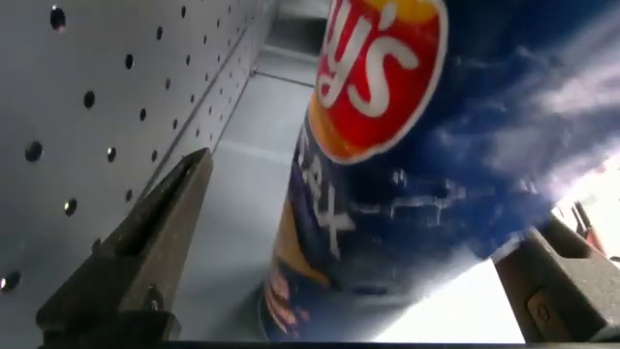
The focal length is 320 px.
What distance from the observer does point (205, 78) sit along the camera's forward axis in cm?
19.8

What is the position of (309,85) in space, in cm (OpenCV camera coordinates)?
(0.0, -9.3, 31.7)

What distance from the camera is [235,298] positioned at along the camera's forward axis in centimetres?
17.1

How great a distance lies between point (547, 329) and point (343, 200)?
0.060m

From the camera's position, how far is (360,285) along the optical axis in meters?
0.083

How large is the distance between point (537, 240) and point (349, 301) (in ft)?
0.171

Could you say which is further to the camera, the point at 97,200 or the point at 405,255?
the point at 97,200

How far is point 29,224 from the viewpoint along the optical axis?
8.3cm

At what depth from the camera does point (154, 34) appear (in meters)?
0.123

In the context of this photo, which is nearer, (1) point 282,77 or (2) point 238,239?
(2) point 238,239

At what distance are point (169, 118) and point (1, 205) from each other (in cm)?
9.0

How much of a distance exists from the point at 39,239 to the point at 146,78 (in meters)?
0.070

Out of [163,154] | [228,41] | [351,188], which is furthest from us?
[228,41]

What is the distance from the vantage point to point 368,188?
0.205 feet

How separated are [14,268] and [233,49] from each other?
0.668ft

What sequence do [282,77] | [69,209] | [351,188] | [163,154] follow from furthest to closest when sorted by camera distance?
[282,77], [163,154], [69,209], [351,188]

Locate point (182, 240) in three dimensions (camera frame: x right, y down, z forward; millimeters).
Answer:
(-38, 19, 94)

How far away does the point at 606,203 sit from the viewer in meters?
0.455

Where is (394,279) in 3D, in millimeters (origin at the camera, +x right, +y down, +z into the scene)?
(21, 25, 78)

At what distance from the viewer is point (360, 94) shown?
5.8 cm

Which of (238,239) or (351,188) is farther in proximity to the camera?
(238,239)

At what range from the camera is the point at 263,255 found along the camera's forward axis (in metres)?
0.191
